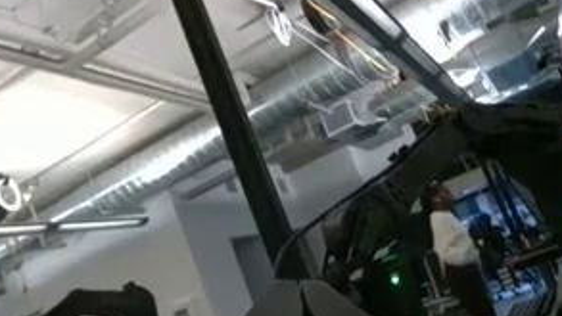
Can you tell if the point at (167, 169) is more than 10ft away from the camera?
yes

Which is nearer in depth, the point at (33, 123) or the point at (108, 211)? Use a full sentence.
Looking at the point at (33, 123) and the point at (108, 211), the camera sits closer to the point at (33, 123).

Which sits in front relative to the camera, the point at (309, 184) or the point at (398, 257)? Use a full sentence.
Of the point at (309, 184) and the point at (398, 257), the shallower in depth is the point at (398, 257).

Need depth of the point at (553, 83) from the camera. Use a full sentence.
Along the camera's viewing axis, the point at (553, 83) is 17.8ft out.

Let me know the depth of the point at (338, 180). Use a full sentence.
Seen from the camera, the point at (338, 180) lies at a depth of 19.1ft.

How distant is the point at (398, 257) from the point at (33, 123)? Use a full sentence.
As the crow flies, the point at (33, 123) to the point at (398, 257) is 14.8ft.

